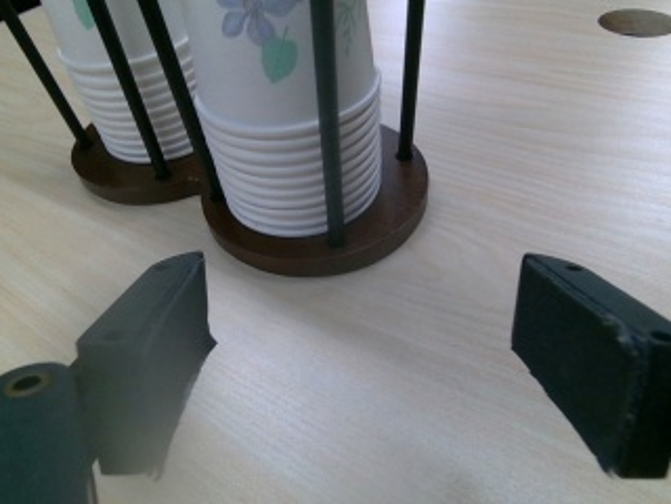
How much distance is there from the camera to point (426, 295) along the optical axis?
0.178 meters

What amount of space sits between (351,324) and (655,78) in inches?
9.53

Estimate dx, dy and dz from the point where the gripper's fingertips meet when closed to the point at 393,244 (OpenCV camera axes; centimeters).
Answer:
(1.9, -1.2, 7.8)

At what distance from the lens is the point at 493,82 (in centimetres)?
28.1

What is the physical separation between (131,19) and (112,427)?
0.180 metres

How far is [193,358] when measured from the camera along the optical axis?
0.289 feet

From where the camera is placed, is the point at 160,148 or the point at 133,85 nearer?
the point at 133,85

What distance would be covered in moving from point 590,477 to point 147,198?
0.211 m

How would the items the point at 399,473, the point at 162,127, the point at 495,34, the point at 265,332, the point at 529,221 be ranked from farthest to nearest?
the point at 495,34, the point at 162,127, the point at 529,221, the point at 265,332, the point at 399,473

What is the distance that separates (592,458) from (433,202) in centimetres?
11.8

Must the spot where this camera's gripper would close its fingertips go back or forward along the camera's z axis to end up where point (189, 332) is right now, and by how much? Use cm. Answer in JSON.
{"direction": "back", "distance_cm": 2.6}

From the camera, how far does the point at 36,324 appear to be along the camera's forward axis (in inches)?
7.16

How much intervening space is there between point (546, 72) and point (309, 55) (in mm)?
207

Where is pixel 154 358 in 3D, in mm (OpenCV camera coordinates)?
(-28, 16, 69)

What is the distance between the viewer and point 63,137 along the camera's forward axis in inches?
11.07

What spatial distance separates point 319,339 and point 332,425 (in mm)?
32

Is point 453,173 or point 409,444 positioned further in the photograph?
point 453,173

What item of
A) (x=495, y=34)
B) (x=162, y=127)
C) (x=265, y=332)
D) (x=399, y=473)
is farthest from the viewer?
(x=495, y=34)

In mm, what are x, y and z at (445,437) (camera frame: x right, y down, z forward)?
(34, 58, 142)

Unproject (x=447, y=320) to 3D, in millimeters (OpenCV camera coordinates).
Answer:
(41, 25, 170)

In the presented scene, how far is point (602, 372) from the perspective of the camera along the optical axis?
2.89 inches

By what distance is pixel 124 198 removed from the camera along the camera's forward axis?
22.5 centimetres

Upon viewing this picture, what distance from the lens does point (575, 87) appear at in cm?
27.1

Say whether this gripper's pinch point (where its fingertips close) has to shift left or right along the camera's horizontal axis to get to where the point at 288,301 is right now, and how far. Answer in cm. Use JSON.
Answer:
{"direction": "left", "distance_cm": 2.4}

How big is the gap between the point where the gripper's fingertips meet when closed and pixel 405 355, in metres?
0.060

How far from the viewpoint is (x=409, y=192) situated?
203 mm

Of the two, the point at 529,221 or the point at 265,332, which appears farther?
the point at 529,221
